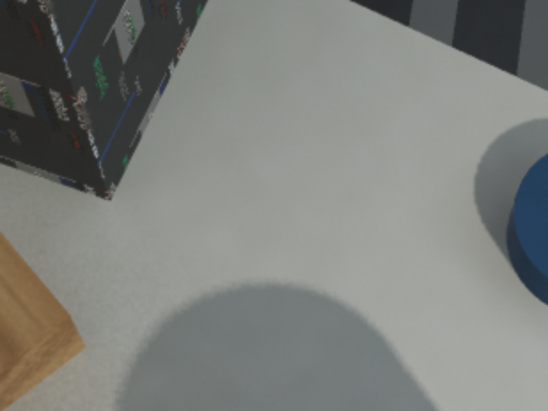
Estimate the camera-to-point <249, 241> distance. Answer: It's roughly 0.442 meters from the lens.
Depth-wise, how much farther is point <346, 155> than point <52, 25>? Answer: About 0.102 meters further away.
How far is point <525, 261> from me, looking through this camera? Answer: Its depth is about 0.420 meters.
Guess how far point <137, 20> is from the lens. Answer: 0.415 meters, roughly.
